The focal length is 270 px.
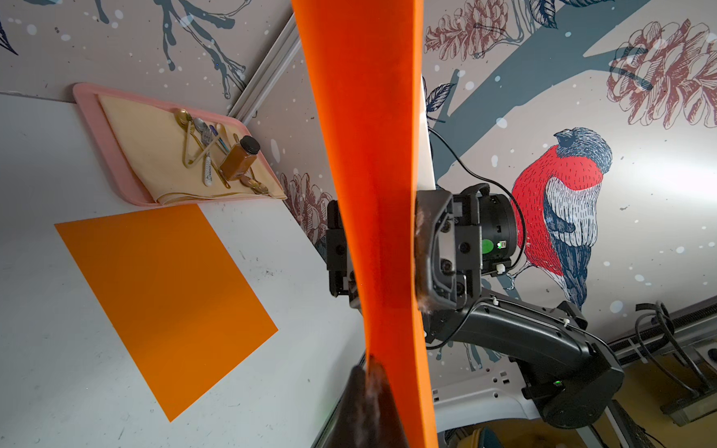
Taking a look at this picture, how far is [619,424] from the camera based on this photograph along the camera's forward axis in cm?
49.2

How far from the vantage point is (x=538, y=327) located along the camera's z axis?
0.929 ft

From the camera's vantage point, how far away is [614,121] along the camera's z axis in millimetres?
510

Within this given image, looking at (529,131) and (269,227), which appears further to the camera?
(269,227)

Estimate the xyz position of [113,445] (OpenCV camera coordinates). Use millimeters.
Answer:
(-271, 229, 310)

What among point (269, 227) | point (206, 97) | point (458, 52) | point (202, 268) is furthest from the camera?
point (206, 97)

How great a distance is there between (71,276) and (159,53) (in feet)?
1.496

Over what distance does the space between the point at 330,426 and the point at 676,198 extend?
0.758m

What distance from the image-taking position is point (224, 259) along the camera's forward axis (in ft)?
1.778

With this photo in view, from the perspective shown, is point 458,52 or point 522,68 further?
point 458,52

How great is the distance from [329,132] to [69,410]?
0.427 metres

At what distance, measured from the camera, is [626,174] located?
520 mm

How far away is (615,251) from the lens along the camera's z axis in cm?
55.3

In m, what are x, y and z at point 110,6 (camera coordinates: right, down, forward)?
(-0.422, -0.347, 0.469)

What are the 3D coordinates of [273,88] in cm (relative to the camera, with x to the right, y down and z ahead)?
(-24.2, -36.5, 78.4)

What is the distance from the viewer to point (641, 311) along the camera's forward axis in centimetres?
54.8

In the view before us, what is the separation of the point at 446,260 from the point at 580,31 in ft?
2.042

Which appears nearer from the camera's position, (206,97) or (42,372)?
(42,372)

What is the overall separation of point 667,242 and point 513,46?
471mm

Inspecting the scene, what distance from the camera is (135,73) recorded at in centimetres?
57.3

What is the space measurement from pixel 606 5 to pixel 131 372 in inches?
36.51

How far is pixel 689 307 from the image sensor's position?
0.523m

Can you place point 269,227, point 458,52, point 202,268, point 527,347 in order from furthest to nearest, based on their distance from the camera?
1. point 269,227
2. point 458,52
3. point 202,268
4. point 527,347
